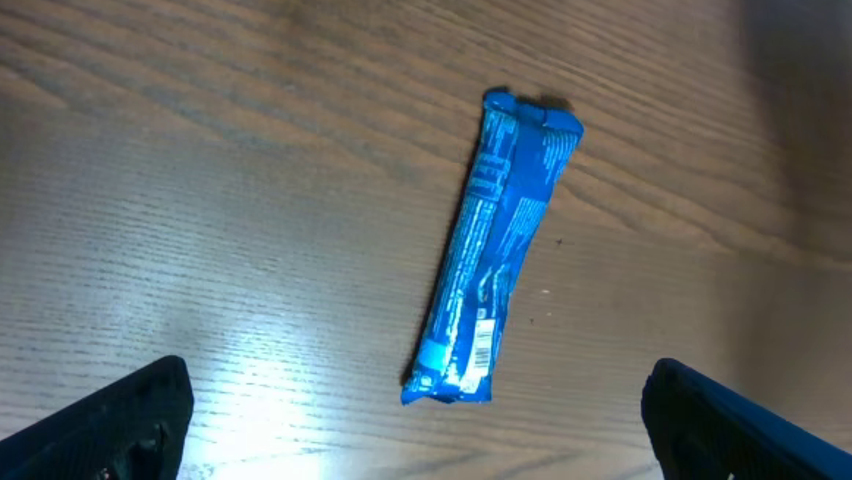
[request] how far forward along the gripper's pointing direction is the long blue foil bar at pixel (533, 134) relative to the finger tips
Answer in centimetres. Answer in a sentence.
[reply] The long blue foil bar at pixel (533, 134) is 19.2 cm ahead.
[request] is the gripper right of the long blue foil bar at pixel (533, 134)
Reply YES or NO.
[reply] NO.
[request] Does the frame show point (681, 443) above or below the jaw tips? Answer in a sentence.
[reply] Point (681, 443) appears below the jaw tips in the frame.
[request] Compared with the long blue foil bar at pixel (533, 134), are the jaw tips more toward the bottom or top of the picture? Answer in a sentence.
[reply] The jaw tips are nearer the bottom of the picture than the long blue foil bar at pixel (533, 134).
